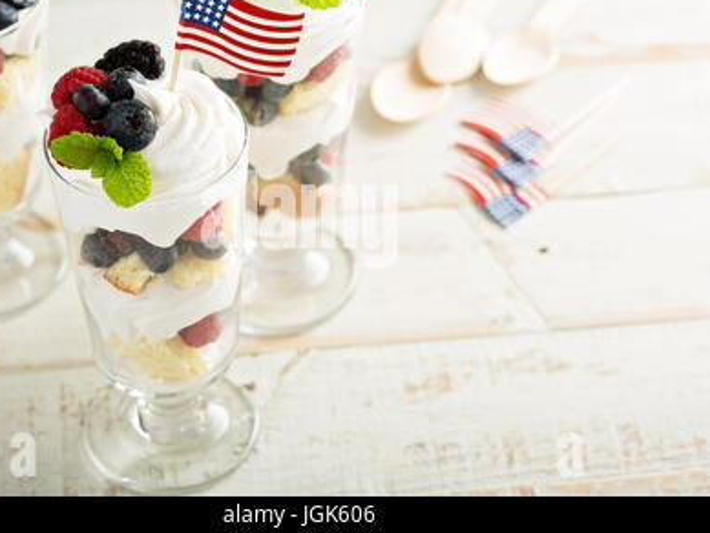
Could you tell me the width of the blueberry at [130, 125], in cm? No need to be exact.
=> 2 centimetres.
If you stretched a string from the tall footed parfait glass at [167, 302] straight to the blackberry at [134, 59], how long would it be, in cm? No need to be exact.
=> 9 centimetres.
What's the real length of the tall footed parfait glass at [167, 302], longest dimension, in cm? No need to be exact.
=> 15 centimetres.
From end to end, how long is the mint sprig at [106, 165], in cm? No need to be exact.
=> 4 centimetres.
